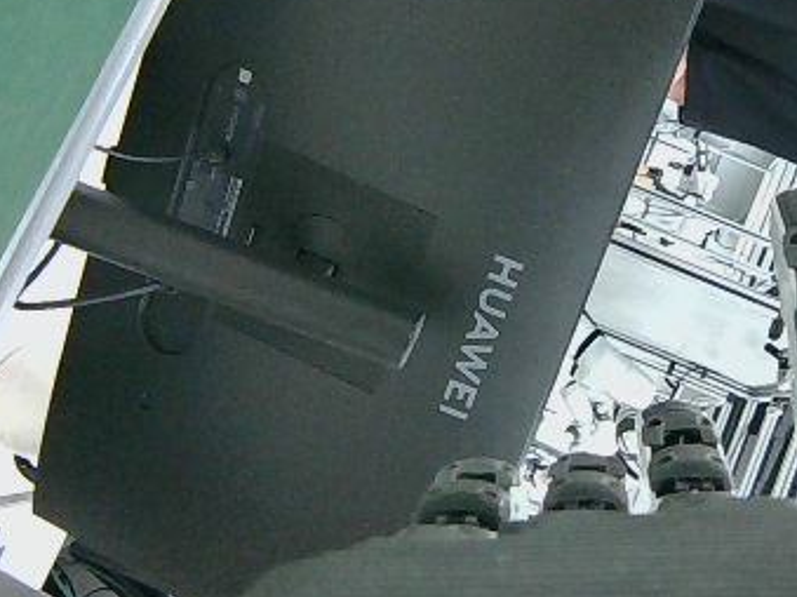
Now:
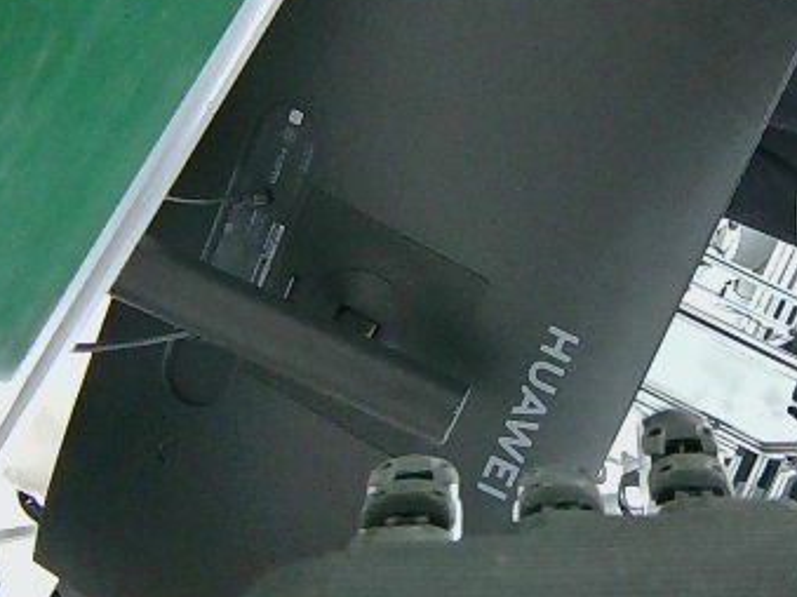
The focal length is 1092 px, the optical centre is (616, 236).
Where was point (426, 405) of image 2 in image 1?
[385, 335]
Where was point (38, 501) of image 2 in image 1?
[33, 463]
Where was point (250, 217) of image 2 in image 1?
[209, 173]
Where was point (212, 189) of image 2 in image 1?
[172, 148]
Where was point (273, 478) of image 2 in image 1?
[251, 416]
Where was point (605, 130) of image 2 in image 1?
[534, 68]
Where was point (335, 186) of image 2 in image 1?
[286, 139]
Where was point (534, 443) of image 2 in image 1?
[489, 365]
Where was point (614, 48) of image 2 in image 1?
out of view
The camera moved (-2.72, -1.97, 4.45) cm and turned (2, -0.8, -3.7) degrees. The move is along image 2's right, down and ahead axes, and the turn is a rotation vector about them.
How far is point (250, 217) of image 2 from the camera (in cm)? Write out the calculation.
In image 1: (209, 173)
Lens distortion: small
Without the rotation = (209, 173) rotated by (-2, 0.8, 3.7) degrees = (231, 186)
Shift in y = 186 − 217 = -31 px
Pixels from centre = 186 − 236 = -50 px
Depth = (focal length × move down − pixels from centre × move ahead) ÷ shift = (1092 × (-1.97) − (-50) × 4.45) ÷ (-31) = (-2151.24 − (-222.5)) ÷ (-31) = -1928.74 ÷ (-31) = 62.2 cm
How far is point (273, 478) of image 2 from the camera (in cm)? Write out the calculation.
In image 1: (251, 416)
Lens distortion: small
Without the rotation = (251, 416) rotated by (-2, 0.8, 3.7) degrees = (254, 431)
Shift in y = 431 − 478 = -47 px
Pixels from centre = 431 − 236 = 195 px
Depth = (focal length × move down − pixels from centre × move ahead) ÷ shift = (1092 × (-1.97) − 195 × 4.45) ÷ (-47) = (-2151.24 − 867.75) ÷ (-47) = -3018.99 ÷ (-47) = 64.2 cm
